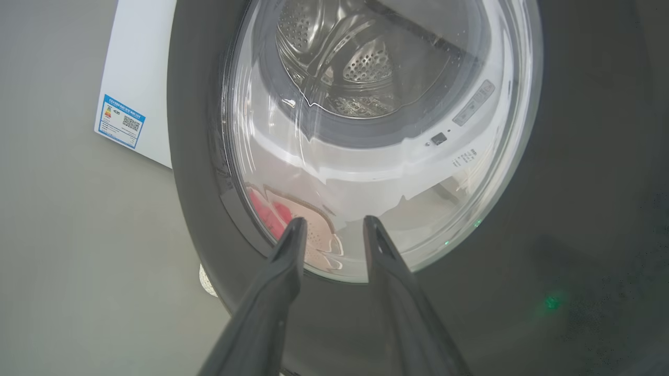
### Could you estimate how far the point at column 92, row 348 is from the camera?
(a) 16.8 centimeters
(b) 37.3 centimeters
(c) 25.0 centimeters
b

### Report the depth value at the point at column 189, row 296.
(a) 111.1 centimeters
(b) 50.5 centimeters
b

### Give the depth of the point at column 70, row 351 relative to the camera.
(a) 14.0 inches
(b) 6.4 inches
a

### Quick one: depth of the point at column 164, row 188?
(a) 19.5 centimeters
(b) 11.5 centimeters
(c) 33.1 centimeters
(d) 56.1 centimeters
d

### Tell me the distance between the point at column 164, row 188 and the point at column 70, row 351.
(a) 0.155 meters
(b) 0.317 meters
b

